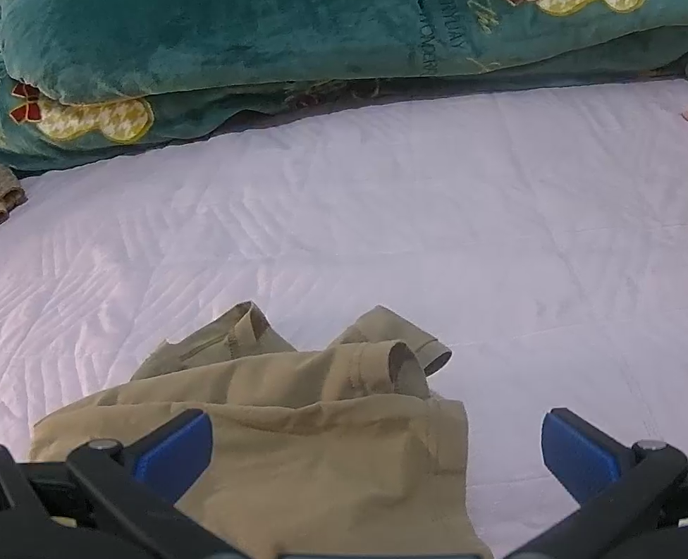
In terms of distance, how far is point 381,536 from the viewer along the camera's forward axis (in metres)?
0.230

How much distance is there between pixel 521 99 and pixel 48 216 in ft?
2.454

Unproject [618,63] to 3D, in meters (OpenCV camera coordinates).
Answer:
(0.495, -0.402, 0.805)

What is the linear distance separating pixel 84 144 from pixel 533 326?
29.06 inches

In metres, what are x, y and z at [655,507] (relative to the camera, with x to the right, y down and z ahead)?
(0.048, 0.036, 0.066)

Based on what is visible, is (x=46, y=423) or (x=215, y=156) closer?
(x=46, y=423)

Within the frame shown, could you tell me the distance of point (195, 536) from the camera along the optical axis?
0.063m

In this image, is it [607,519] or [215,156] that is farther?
[215,156]

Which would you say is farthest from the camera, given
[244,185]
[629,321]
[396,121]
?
[396,121]

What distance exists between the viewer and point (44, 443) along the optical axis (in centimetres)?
29.6

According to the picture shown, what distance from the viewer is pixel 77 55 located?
66.1 cm

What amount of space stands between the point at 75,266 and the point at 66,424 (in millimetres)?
300

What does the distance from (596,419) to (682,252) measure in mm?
236

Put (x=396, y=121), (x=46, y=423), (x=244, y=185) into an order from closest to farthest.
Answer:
(x=46, y=423), (x=244, y=185), (x=396, y=121)

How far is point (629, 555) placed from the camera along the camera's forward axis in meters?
0.051

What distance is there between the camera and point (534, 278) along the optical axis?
0.429m

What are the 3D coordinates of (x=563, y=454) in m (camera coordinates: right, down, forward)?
(0.052, 0.041, 0.112)

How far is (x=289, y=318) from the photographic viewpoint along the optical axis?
1.406 ft

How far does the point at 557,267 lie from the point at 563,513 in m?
0.237

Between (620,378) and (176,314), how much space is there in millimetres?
370

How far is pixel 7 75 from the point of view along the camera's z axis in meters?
0.751

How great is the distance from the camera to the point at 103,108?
73.5 centimetres
